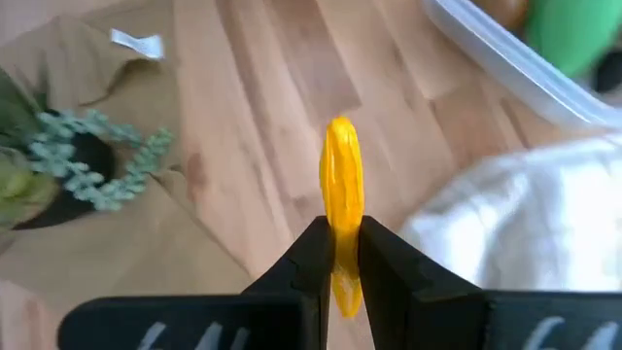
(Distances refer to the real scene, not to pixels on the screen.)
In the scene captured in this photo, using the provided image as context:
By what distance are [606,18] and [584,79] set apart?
3.9 centimetres

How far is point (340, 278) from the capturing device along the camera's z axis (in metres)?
0.101

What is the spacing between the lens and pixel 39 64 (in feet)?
1.137

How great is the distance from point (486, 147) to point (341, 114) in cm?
10.7

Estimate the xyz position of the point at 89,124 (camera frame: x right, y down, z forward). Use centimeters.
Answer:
(-18.0, -4.0, 24.7)

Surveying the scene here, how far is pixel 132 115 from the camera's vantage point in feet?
0.986

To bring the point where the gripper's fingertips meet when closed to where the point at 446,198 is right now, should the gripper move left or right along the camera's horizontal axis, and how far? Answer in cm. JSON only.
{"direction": "right", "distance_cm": 7.4}

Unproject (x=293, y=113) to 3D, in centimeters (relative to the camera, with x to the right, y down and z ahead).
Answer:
(-1.9, -5.2, 26.0)

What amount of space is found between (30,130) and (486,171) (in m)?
0.319

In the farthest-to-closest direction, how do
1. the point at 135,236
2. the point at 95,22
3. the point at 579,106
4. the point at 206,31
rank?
the point at 95,22 > the point at 206,31 > the point at 135,236 > the point at 579,106

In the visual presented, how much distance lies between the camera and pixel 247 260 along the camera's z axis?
0.818 feet

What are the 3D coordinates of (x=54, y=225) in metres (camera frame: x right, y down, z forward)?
(-0.225, 0.042, 0.268)

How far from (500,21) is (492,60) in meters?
0.025

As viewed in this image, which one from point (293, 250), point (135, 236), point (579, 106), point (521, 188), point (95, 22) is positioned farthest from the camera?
point (95, 22)

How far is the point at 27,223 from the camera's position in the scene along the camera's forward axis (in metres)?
0.241

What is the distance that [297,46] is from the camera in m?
0.269

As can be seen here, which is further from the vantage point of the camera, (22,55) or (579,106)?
(22,55)

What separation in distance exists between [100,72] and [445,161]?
330mm

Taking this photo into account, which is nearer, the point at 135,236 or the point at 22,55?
the point at 135,236

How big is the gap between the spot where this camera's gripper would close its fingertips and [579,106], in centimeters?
13.1

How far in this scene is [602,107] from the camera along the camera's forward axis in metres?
0.144

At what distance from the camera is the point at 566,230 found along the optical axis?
6.60 inches

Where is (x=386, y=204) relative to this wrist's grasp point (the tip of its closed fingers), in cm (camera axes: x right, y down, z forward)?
(4.0, 0.2, 12.1)

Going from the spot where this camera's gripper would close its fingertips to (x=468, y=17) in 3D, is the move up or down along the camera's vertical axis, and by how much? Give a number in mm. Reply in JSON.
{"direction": "up", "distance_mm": 104}

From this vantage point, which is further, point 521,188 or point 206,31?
point 206,31

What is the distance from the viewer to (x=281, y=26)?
27.7 cm

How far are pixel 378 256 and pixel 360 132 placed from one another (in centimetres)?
17.6
